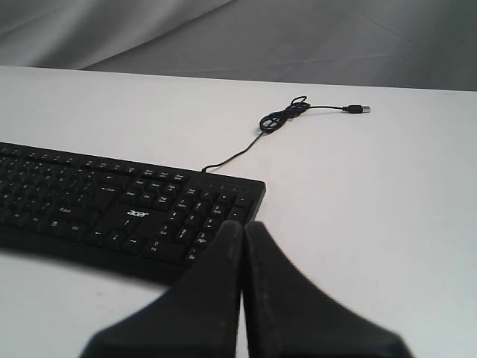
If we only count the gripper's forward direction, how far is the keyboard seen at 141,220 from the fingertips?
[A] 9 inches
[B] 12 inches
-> A
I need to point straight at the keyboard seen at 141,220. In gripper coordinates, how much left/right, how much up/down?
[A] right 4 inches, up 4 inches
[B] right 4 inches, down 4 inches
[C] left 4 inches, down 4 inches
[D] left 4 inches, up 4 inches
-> C
